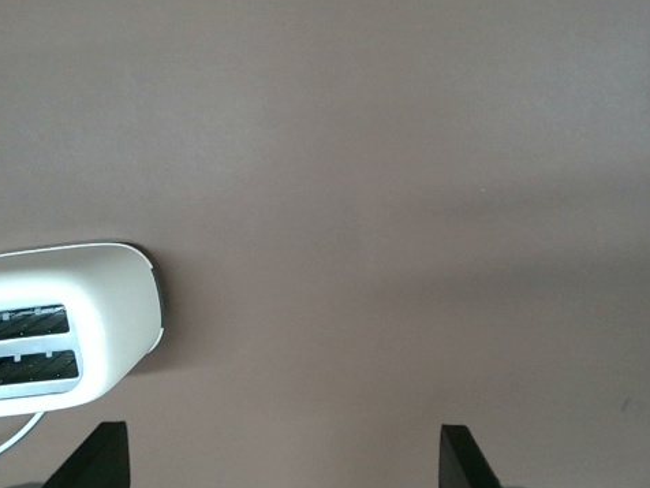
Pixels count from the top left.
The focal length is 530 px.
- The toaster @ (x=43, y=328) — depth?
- The camera is 49.0 centimeters from the toaster @ (x=43, y=328).
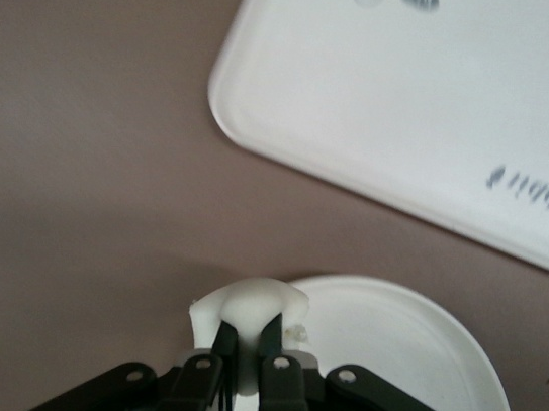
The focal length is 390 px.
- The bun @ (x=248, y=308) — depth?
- The camera is 14.6 centimeters from the bun @ (x=248, y=308).
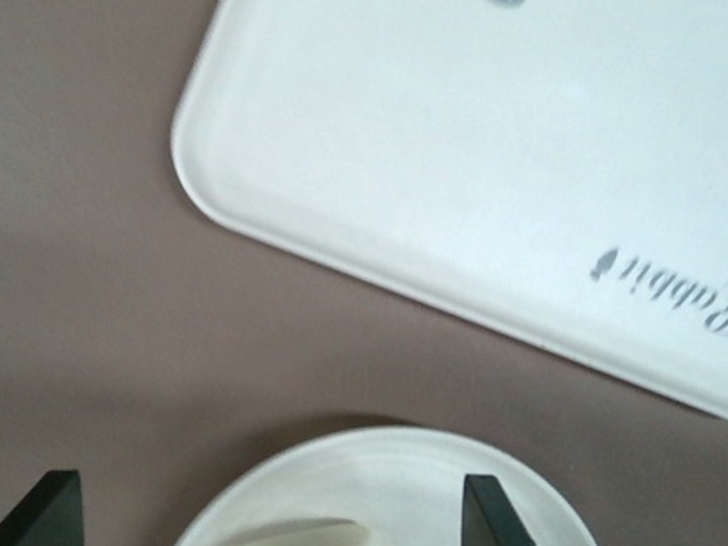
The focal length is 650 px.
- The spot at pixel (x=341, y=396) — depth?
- The camera is 26.8 centimeters from the spot at pixel (x=341, y=396).
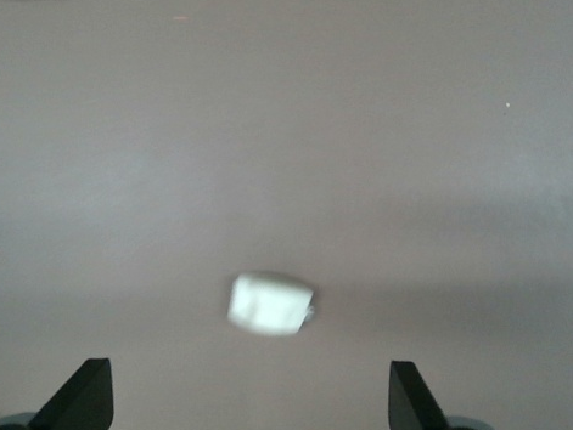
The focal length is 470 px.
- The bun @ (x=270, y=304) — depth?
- The camera is 37.6 centimeters from the bun @ (x=270, y=304).
